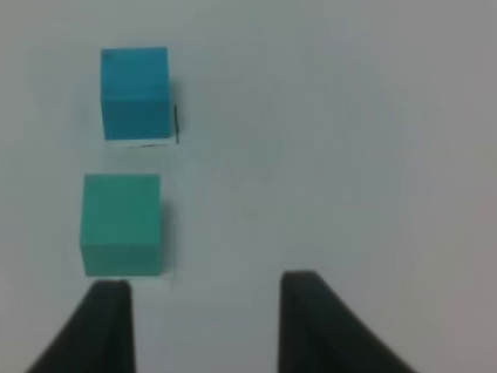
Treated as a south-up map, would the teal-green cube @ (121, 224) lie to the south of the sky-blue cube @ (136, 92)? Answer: No.
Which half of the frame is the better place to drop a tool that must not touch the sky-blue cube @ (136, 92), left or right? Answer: Right.
